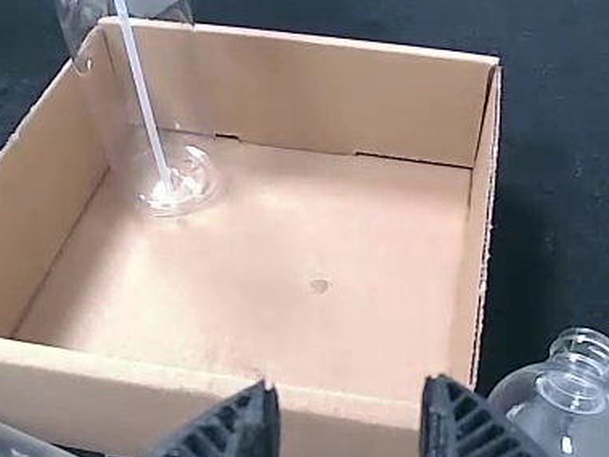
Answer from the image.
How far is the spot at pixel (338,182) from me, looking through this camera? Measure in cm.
29.1 cm
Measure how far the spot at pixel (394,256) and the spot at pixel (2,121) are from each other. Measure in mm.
186 mm
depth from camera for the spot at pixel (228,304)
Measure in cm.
25.8 cm
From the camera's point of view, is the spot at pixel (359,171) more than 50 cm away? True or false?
false
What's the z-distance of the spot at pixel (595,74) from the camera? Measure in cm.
33.3 cm
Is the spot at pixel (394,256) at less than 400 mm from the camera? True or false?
true
